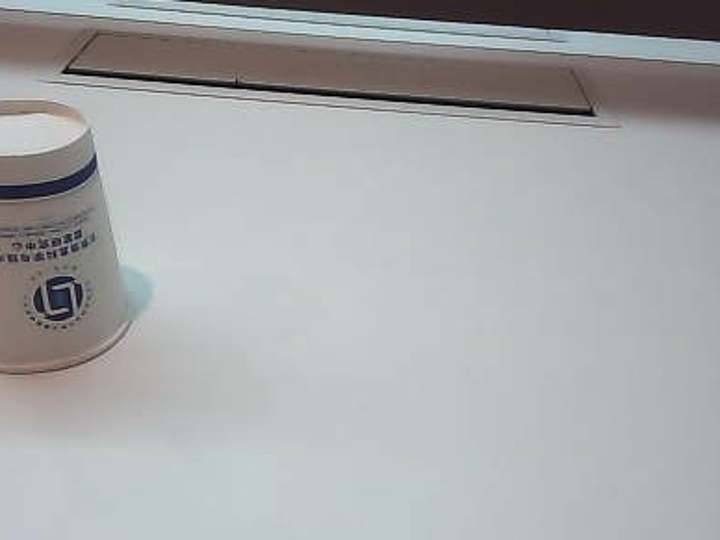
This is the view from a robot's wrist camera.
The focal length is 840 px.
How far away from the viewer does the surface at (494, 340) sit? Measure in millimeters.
366 millimeters
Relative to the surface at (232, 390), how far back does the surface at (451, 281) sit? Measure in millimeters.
81 millimeters
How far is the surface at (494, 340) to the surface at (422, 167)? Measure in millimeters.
170 millimeters
